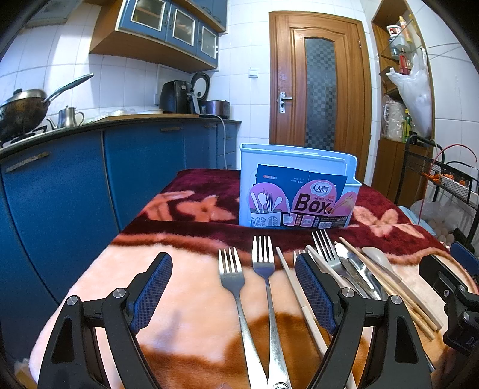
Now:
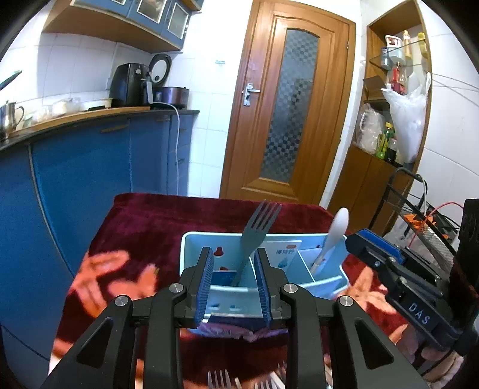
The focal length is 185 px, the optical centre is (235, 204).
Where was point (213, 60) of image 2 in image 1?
[247, 75]
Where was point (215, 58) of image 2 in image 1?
[248, 73]
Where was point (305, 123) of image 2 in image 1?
[336, 123]
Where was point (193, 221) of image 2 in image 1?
hidden
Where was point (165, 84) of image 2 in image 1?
[207, 99]
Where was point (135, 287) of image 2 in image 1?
[200, 204]
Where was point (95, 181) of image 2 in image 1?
[155, 170]
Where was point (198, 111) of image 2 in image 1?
[239, 122]
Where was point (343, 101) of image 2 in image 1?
[367, 98]
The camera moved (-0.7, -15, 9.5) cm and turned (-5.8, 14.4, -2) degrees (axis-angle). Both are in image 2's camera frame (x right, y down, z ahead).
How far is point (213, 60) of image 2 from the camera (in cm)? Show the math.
Same point in image 1: (247, 75)
Lens distortion: too large to triangulate
Depth by eye ≈ 109.2 cm
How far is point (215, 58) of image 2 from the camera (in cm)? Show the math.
Same point in image 1: (248, 73)
Lens distortion: too large to triangulate
Depth by eye ≈ 108.3 cm
